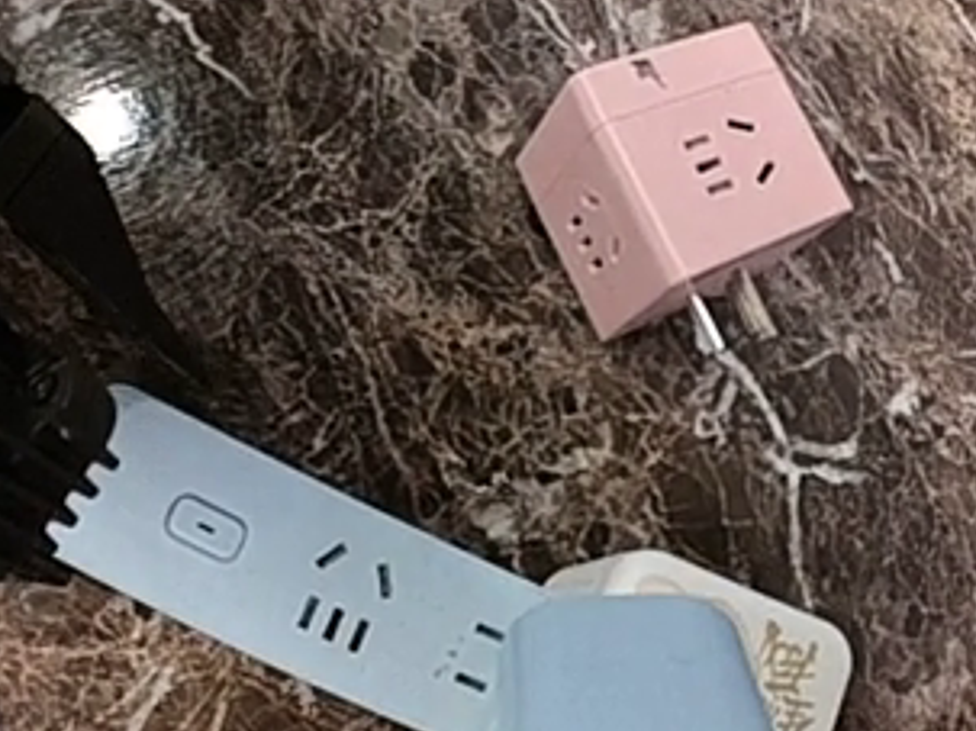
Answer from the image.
Assuming the lens faces south, is the plug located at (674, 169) east or west of the power strip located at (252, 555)?
=> west
Which side of the power strip, right or left from the camera's view, is farther from the plug for a hand to reach in?
=> left
Scanning this photo from top to bottom, which of the plug or the power strip do you reach last?
=> the power strip
